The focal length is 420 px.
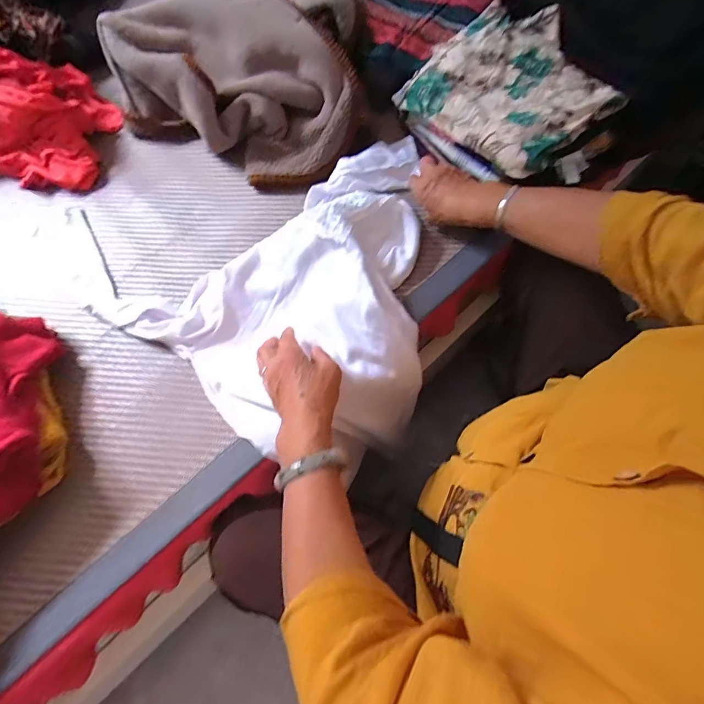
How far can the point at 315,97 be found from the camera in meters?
0.603

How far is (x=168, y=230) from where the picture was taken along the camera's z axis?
64.0 centimetres

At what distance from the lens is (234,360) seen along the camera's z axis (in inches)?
21.10

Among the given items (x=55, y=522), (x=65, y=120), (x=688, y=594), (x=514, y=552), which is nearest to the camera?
(x=688, y=594)

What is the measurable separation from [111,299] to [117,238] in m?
0.120

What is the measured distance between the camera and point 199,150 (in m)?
0.680

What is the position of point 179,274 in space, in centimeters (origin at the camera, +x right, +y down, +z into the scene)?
(-25.2, -11.6, 60.6)

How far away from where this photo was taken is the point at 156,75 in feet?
1.882

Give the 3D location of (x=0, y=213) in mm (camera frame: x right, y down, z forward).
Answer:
(-557, -223, 654)

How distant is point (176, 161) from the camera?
0.683 meters

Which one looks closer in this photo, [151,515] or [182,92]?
[151,515]

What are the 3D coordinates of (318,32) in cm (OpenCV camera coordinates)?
(-5.2, -49.3, 60.5)

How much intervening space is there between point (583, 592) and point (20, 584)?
54.8 cm

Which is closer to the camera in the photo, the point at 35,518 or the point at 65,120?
the point at 35,518

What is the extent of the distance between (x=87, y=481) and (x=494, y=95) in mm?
698

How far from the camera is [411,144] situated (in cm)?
63.3

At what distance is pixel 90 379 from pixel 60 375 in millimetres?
42

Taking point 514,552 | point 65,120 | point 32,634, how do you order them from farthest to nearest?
point 65,120 → point 32,634 → point 514,552

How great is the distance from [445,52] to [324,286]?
36.6 cm

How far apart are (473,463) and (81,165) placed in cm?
71.0

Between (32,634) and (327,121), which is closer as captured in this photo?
(32,634)

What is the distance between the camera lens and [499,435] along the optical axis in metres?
0.416

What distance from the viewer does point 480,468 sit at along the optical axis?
1.299 ft
